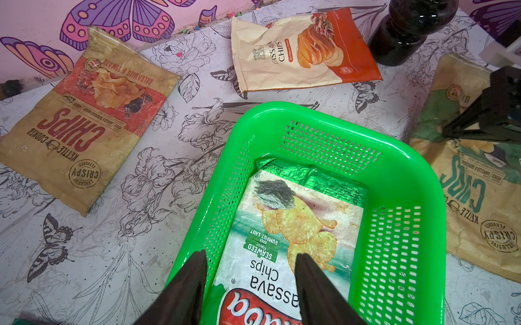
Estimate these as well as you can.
State whether the cream-and-orange bag at column 306, row 51 appears left or right of the gripper.

right

State whether the tan CHIPS bag at column 69, row 145 appears left or right of the gripper.

left

For the gripper to line up with the cream-and-orange bag at column 306, row 51, what vertical move in the tool frame is needed in millimeters? No need to be exact.

up 105 millimetres

